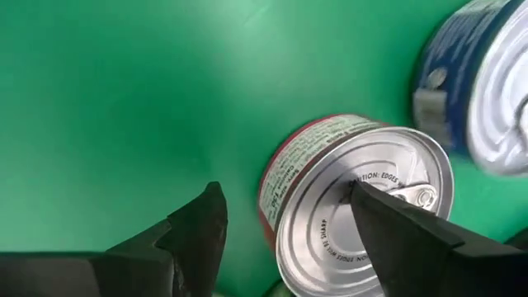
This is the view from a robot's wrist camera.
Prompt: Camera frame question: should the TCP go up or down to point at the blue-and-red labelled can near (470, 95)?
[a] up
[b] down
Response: [a] up

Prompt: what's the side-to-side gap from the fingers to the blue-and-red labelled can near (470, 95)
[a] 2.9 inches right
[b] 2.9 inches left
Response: [a] 2.9 inches right

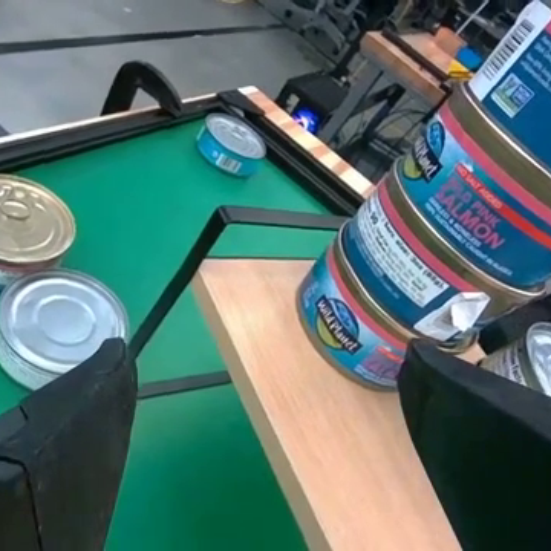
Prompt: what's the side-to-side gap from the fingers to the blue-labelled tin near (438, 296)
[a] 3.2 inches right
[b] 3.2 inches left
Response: [a] 3.2 inches right

